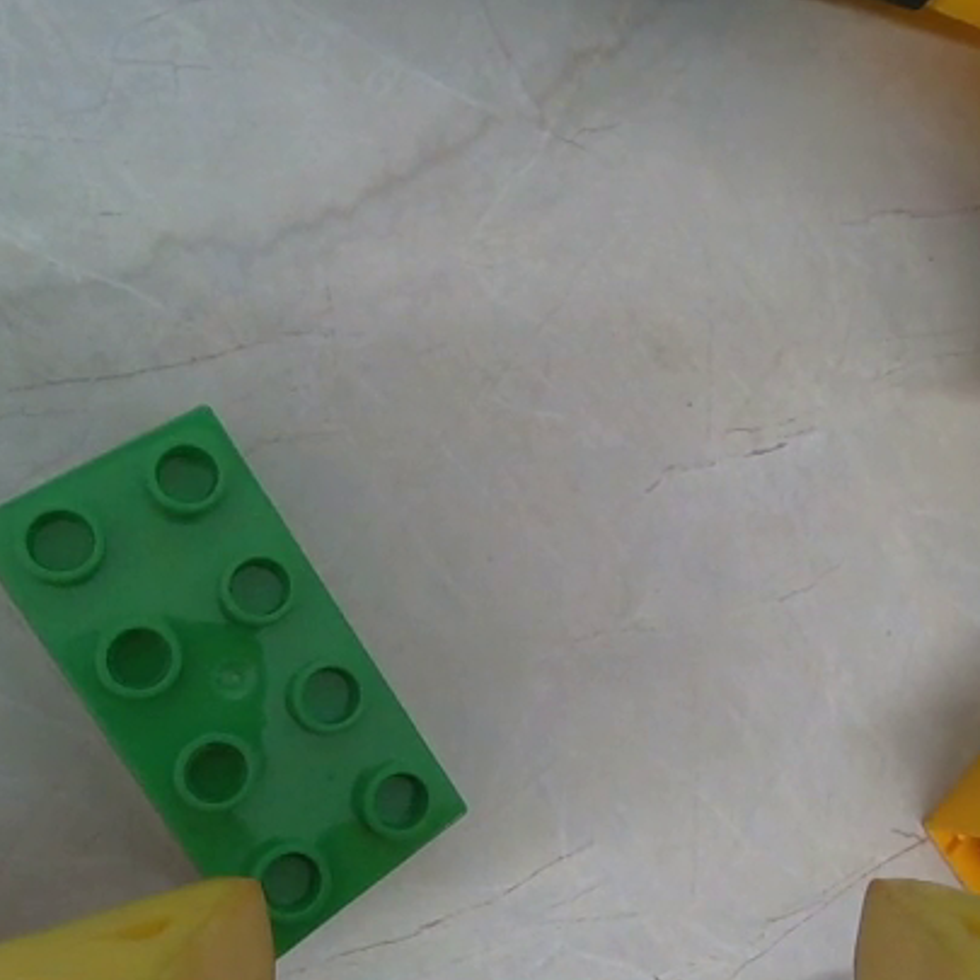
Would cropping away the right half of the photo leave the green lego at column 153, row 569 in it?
yes
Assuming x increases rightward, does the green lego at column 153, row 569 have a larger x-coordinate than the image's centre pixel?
no
